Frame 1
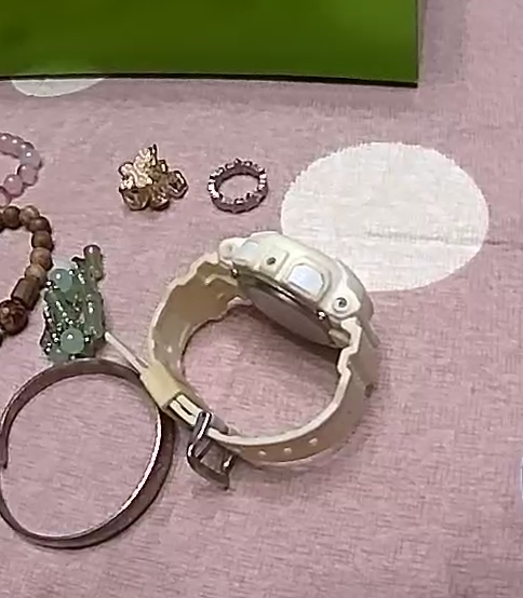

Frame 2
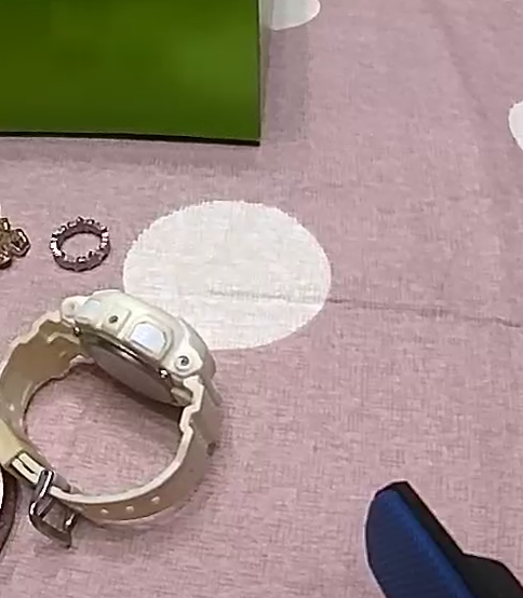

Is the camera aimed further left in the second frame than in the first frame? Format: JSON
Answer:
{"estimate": "no"}
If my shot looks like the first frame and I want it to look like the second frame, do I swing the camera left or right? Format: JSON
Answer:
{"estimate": "right"}
